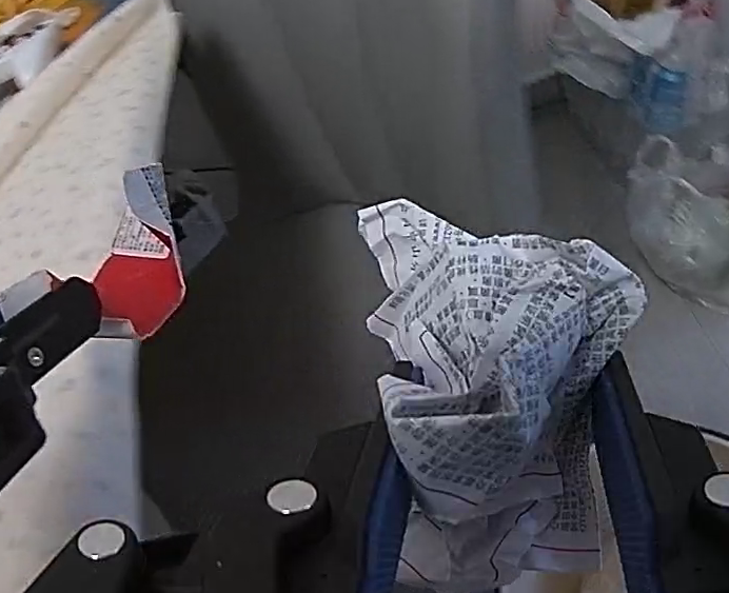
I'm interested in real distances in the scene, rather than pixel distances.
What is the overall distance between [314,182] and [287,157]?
43 millimetres

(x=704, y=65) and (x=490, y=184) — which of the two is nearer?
(x=490, y=184)

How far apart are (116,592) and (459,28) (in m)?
0.32

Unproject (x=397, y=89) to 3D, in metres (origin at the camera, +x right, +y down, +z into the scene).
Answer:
(0.025, -0.173, 0.523)

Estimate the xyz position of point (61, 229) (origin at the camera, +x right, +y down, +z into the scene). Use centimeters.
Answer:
(-19.6, -3.6, 38.2)

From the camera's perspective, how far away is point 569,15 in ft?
2.99

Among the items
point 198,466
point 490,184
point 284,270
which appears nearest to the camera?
point 490,184

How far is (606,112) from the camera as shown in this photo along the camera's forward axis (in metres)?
1.02

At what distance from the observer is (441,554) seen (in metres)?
0.12

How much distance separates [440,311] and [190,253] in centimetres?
107.0

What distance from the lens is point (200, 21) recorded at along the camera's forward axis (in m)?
0.62

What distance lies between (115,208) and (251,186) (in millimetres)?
396

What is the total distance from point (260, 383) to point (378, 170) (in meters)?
0.25

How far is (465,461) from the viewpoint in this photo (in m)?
0.10

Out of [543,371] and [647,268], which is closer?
[543,371]

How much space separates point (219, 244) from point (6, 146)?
33.9 centimetres

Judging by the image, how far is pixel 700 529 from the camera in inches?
2.73

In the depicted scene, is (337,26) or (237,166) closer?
(337,26)

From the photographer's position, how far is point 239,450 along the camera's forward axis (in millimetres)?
608

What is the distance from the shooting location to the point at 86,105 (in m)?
0.48

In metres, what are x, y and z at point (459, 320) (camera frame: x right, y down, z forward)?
(0.016, 0.004, 0.108)

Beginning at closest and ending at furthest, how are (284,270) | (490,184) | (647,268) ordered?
1. (490,184)
2. (284,270)
3. (647,268)

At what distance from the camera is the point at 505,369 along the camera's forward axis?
0.10 metres
